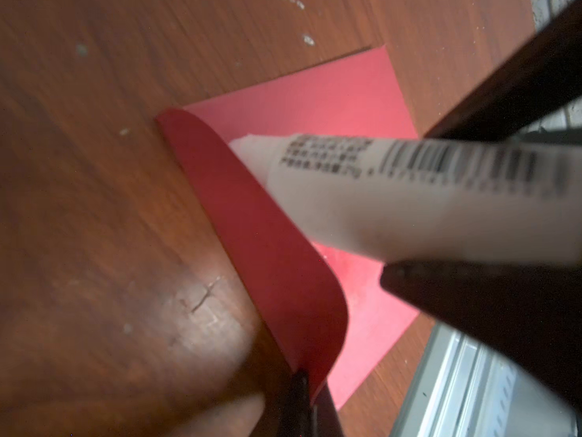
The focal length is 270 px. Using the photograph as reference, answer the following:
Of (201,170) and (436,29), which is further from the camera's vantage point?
(436,29)

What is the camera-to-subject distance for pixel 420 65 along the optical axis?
0.154 m

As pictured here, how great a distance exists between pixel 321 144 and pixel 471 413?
21.8cm

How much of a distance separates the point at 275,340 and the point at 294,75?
87 millimetres

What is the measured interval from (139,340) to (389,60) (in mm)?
152

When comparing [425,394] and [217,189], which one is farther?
[425,394]

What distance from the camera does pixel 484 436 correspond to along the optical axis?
0.182 metres

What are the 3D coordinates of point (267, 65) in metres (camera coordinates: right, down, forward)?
(-0.008, -0.049, 0.093)

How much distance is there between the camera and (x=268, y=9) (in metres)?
0.094

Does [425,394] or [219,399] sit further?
[425,394]

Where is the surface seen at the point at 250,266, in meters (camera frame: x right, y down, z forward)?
(-0.011, 0.013, 0.078)

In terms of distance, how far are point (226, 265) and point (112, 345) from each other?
31mm

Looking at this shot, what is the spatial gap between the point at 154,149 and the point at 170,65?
0.023m

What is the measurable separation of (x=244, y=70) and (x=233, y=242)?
52 millimetres

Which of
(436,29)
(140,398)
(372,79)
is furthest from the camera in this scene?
(436,29)

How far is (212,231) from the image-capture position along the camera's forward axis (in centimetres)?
7.9

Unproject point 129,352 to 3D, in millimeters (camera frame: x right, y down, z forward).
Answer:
(-38, 30, 66)

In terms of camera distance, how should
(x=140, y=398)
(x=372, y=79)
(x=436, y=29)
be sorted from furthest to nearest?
(x=436, y=29)
(x=372, y=79)
(x=140, y=398)

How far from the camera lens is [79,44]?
65 mm

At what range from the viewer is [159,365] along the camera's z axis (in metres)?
0.069

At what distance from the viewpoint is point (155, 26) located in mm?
74

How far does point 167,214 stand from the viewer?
0.073 metres

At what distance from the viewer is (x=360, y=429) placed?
0.111m
